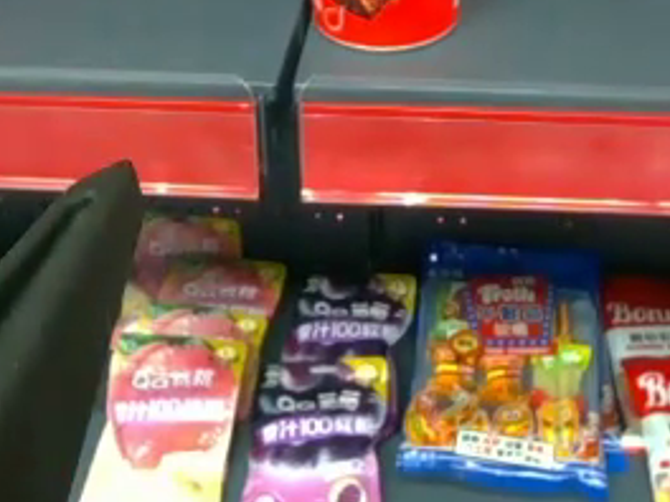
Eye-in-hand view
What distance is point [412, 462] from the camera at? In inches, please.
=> Approx. 25.3 in.
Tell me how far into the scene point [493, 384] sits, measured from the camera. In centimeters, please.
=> Approx. 67.2 cm.
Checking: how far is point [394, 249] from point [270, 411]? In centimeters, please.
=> Approx. 19.4 cm.
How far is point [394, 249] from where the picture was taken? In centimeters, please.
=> Approx. 78.6 cm.
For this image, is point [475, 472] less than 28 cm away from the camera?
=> Nope.
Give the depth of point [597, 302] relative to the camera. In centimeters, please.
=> Approx. 73.0 cm.
